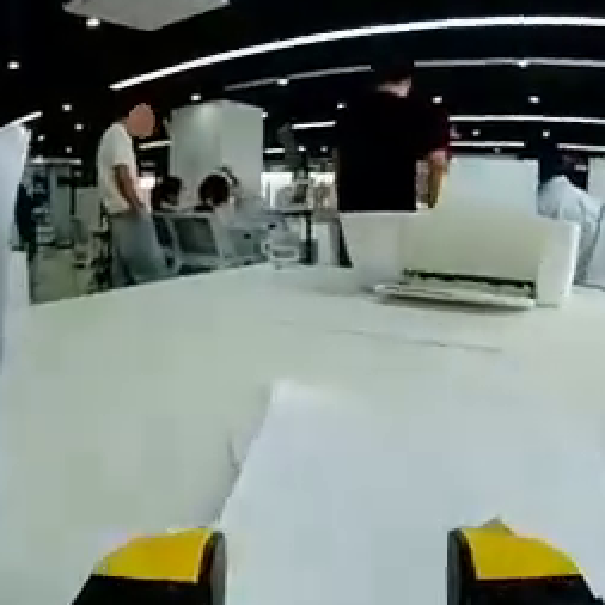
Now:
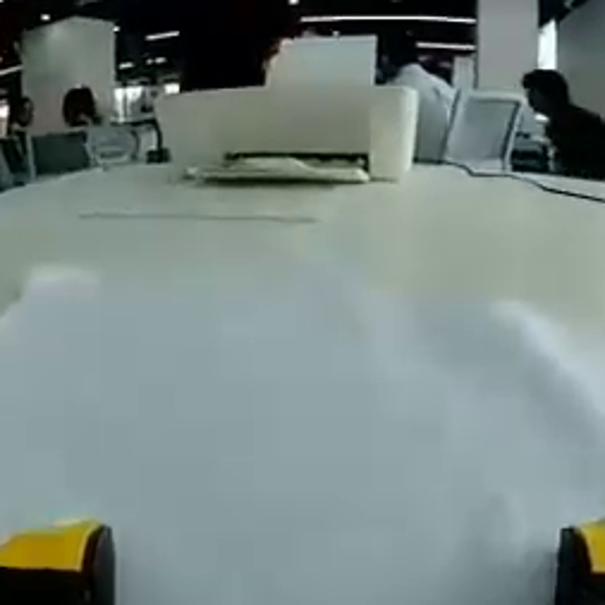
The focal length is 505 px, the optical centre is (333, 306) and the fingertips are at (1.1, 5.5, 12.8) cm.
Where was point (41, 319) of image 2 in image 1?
[298, 434]
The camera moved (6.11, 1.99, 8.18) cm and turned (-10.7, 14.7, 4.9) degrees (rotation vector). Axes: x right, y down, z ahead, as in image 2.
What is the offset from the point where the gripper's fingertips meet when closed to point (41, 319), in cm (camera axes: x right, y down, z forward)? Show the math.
Match in image 1: (298, 434)
Lens distortion: too large to triangulate
Depth by eye ≈ 25.7 cm
Right of the camera ≈ -16.9 cm
Down from the camera ≈ 0.7 cm
From the fingertips = (right, down, depth) - fingertips = (-16.9, 0.7, 25.7) - (1.1, 5.5, 12.8) = (-18.0, -4.8, 12.9) cm
Would closing now pinch that exact spot? no
